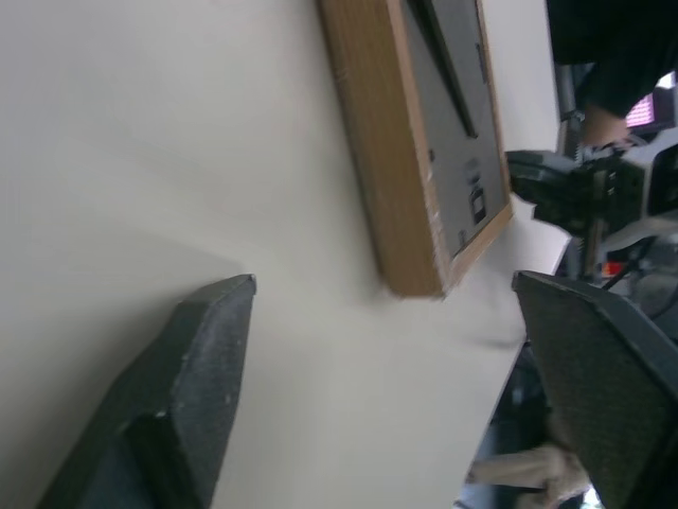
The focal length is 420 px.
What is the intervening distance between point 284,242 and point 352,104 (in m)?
0.05

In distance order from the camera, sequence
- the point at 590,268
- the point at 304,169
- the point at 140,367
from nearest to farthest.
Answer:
the point at 140,367 → the point at 304,169 → the point at 590,268

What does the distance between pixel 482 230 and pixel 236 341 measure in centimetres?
14.0

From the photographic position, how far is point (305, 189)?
0.12 meters

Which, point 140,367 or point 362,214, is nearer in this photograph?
point 140,367

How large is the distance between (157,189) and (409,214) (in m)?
0.08

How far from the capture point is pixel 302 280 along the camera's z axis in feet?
0.39

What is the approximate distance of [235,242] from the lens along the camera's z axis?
101 millimetres

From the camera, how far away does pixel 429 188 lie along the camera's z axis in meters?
0.14

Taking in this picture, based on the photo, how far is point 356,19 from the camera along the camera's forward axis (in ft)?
0.41

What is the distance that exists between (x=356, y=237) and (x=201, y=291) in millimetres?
65

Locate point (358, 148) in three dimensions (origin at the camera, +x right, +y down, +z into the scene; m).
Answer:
(0.007, -0.036, 0.140)

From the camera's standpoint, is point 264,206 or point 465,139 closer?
point 264,206

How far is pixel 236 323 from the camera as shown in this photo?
8.5 cm

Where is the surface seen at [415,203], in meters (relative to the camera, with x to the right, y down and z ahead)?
(0.025, -0.017, 0.135)

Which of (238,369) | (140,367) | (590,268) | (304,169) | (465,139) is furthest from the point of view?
(590,268)

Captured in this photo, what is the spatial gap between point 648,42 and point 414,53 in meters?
1.08

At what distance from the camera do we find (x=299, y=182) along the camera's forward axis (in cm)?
11.8

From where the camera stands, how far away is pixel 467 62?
0.18 meters

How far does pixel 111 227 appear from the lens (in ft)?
0.26

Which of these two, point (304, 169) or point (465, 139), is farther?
point (465, 139)

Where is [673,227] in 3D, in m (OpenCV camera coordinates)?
(0.197, -0.017, 0.242)

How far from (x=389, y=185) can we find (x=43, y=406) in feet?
0.35
